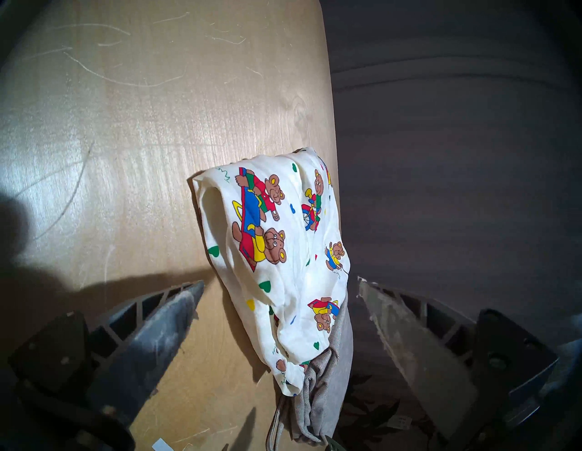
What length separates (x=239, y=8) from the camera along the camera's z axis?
0.599 ft

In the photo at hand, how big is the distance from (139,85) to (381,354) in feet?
4.89

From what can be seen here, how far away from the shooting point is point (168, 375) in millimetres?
140

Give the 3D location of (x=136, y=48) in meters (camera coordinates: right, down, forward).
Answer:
(-0.092, -0.107, 0.109)

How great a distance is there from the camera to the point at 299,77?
0.30 metres

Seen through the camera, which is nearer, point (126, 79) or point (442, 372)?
point (442, 372)

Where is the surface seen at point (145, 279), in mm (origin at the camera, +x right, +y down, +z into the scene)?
(-88, 35, 129)

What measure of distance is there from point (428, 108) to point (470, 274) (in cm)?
69.7

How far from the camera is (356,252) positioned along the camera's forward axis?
1.05 m

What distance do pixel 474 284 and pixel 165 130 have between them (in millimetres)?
1179

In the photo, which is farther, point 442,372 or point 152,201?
point 152,201

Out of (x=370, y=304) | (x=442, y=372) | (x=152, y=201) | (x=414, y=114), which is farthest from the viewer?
(x=414, y=114)

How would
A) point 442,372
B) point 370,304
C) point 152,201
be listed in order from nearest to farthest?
point 442,372 < point 370,304 < point 152,201

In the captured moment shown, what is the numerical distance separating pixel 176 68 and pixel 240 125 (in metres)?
0.07

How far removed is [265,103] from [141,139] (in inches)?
6.02

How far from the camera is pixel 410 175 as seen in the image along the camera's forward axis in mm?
843

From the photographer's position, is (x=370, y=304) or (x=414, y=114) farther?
(x=414, y=114)

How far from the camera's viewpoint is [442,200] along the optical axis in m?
0.81

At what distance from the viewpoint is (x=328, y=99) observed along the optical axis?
0.42 m

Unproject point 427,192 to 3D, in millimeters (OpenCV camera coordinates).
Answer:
(559, -124, 830)

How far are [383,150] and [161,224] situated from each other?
36.10 inches

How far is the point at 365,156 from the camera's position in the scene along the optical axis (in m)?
0.90

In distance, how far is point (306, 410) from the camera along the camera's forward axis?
0.27 m
